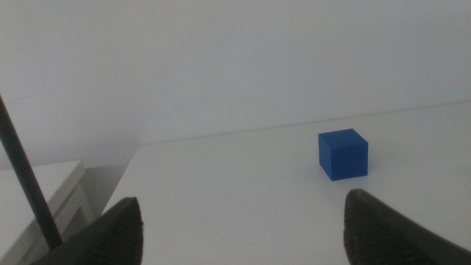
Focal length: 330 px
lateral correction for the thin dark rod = left by 246 millimetres
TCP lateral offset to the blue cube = right by 133 millimetres
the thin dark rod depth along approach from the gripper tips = 235 millimetres
